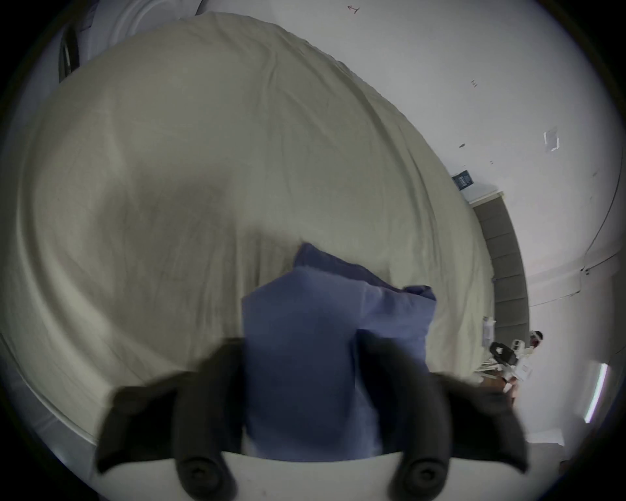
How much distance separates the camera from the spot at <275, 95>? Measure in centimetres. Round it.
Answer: 19 centimetres
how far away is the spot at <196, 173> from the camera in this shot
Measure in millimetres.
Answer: 127 millimetres
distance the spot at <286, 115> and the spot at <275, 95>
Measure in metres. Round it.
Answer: 0.04 metres
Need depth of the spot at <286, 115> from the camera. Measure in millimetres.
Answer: 191 millimetres
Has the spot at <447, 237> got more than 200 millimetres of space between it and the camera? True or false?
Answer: True
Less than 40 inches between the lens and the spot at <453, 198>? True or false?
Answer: True
